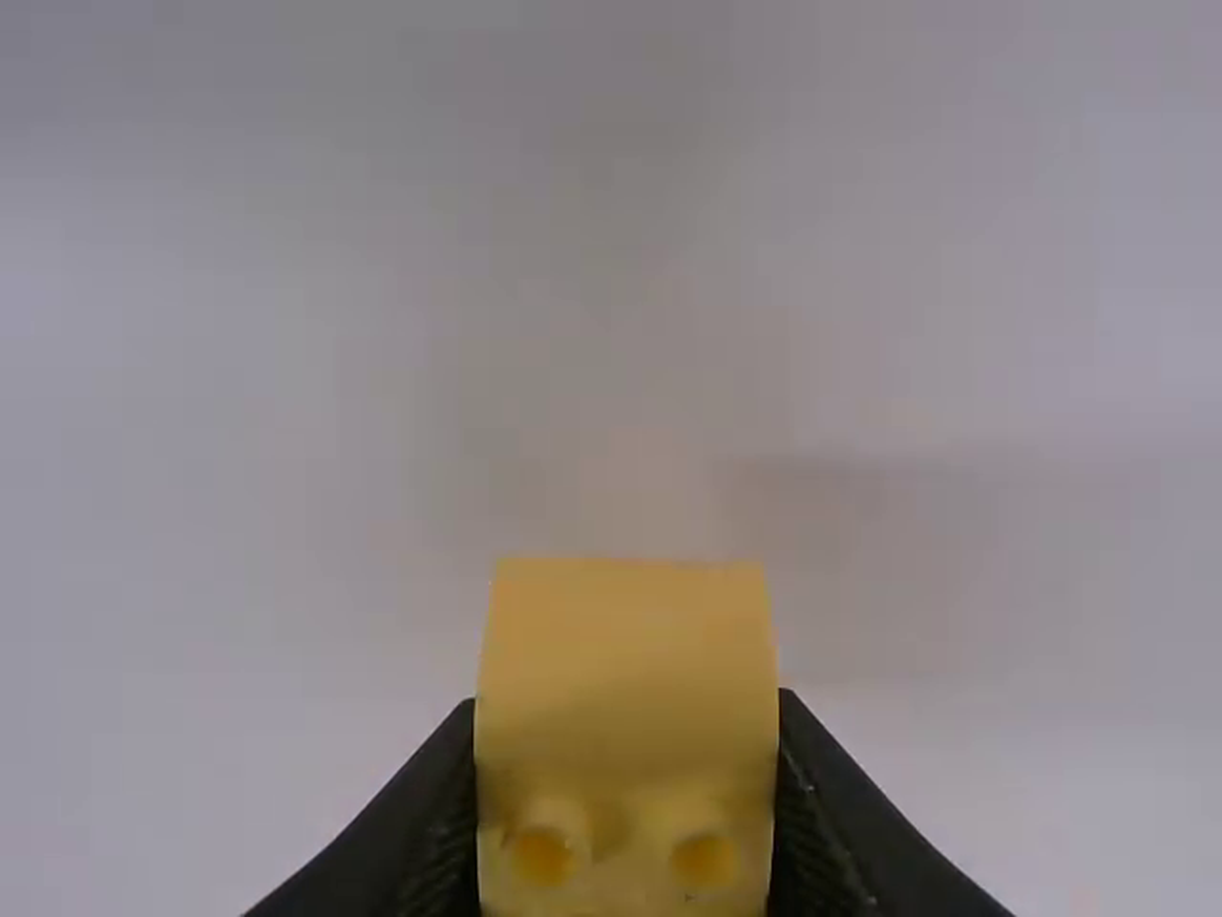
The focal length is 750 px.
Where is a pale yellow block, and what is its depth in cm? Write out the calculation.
Location: (625, 705)
Endpoints: (476, 738), (776, 738)
Size in the image = 776 - 476 = 300 px
Physical size: about 3.1 cm
Depth = focal length * physical size / size in the image = 750 * 3.1 / 300 = 7.8 cm
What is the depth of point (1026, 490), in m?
0.129
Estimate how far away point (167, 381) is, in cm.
11.6
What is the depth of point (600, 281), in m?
0.113
